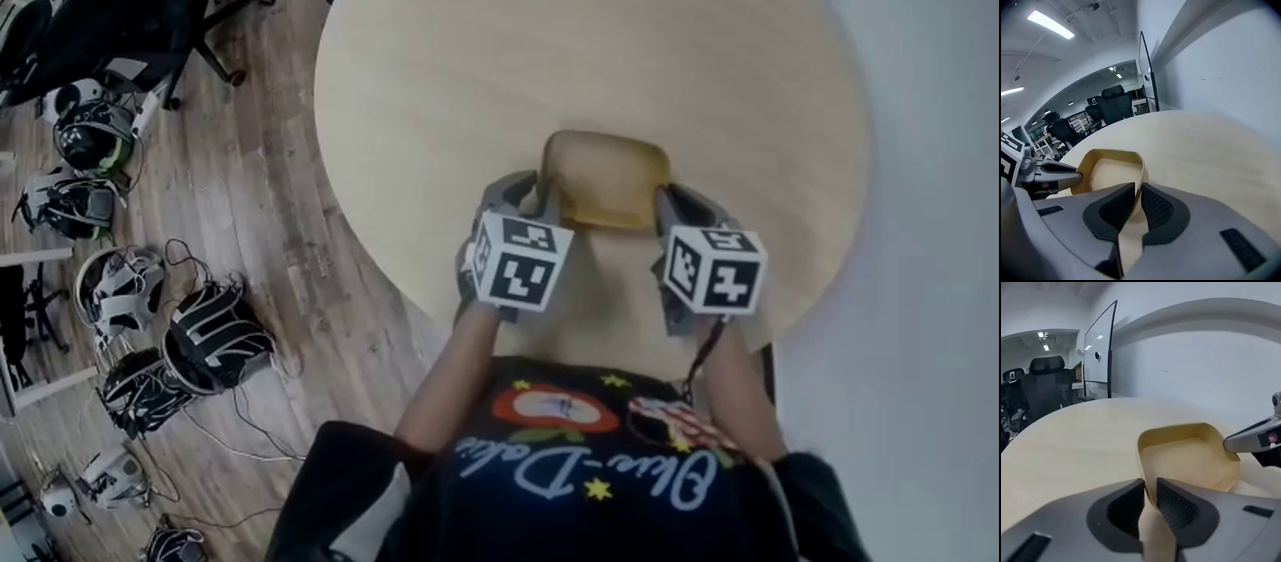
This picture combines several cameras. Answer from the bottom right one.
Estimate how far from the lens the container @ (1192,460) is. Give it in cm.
14.8cm.

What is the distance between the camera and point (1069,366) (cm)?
457.8cm.

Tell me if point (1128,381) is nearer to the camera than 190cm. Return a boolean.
True

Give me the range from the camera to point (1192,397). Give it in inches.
27.3in.

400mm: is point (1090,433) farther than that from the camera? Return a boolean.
False

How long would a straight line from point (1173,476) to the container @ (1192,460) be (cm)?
4.5cm.

